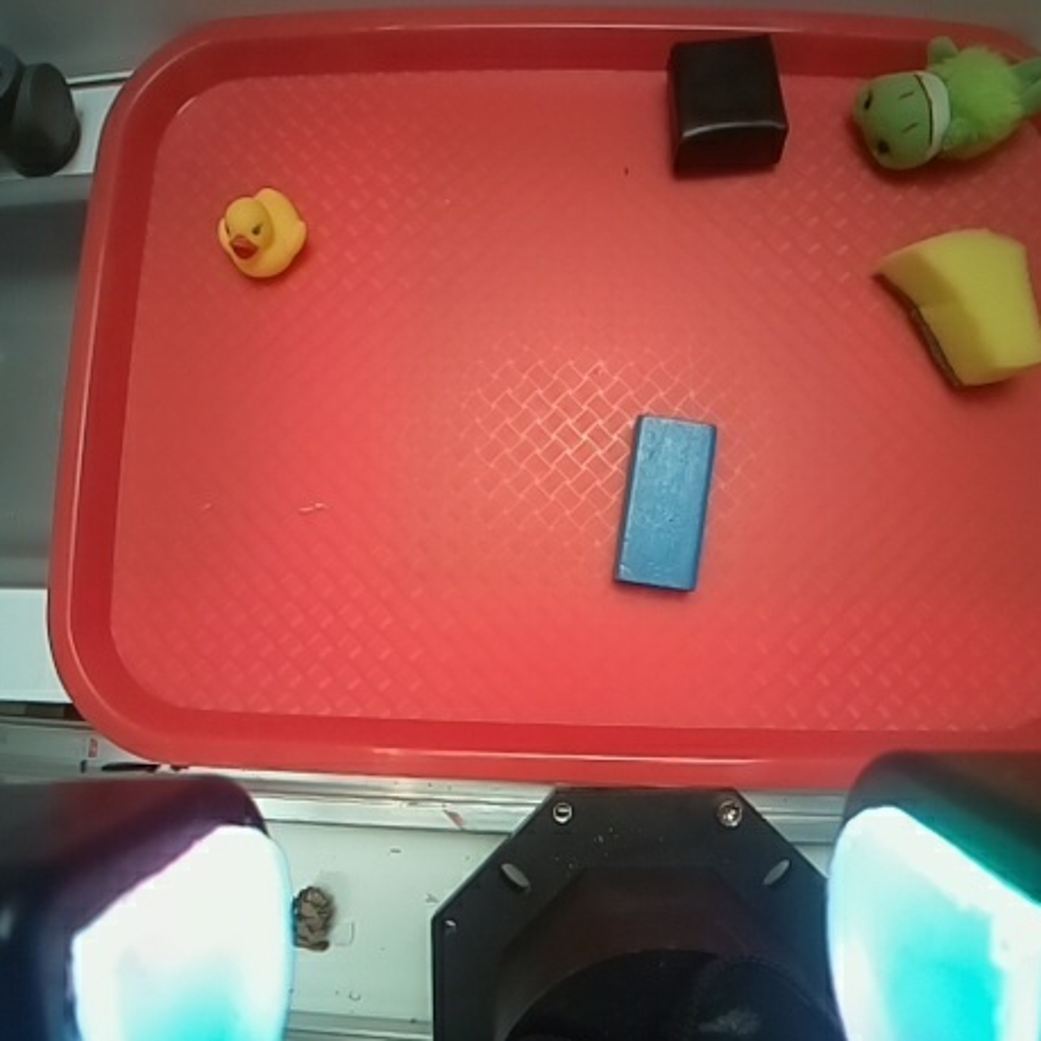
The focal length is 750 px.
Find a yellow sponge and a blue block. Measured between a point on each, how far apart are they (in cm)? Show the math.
Yellow sponge: pixel (969, 302), depth ≈ 25.5 cm
Blue block: pixel (663, 502), depth ≈ 26.9 cm
Gap across the image ≈ 12.8 cm
Depth gap = 26.9 - 25.5 = 1.4 cm
Total distance = √(gap across the image² + depth gap²) = √(12.8² + 1.4²) = 12.9 cm
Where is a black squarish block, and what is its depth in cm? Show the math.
Location: (729, 103)
Edge pixels: (672, 111), (783, 102)
Span in the image = √((783 - 672)² + (111 - 102)²) = 111 px
True span ≈ 4.2 cm
Distance = focal length · true span / span in the image = 750 · 4.2 / 111 = 28.4 cm
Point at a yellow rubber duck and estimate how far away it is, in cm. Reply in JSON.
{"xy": [259, 234], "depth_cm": 27.8}
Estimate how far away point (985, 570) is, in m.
0.274
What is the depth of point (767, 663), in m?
0.275
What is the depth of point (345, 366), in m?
0.294
